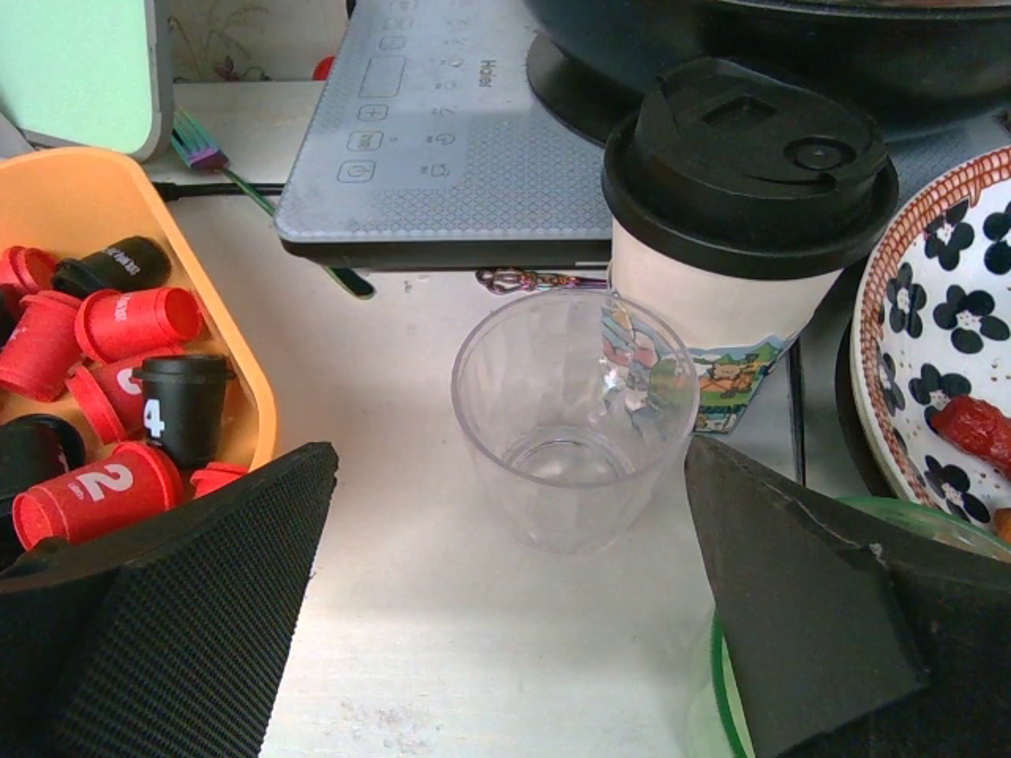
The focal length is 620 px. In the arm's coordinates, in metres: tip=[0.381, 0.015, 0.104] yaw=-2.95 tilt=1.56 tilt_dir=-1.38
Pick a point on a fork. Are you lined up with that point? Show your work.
Fork: pixel (201, 153)
Spot straight below the gripper: (508, 597)
Offset right in the image ≈ -0.184 m
Offset up in the image ≈ 0.262 m
Image right, in the arm's axes = (cos(yaw), sin(yaw)) = (cos(-2.95), sin(-2.95)) = (-0.982, -0.190)
Image up, in the arm's axes = (-sin(yaw), cos(yaw)) = (0.190, -0.982)
Move = offset right × image right + offset up × image up = -0.184 × (-0.982, -0.190) + 0.262 × (0.190, -0.982) = (0.230, -0.222) m
New position = tip + move = (0.381, 0.015) + (0.230, -0.222) = (0.611, -0.207) m
Distance to move = √(0.230² + (-0.222)²) = 0.320 m
Lined up (within 0.02 m)? 0.320 ≥ 0.02, so no
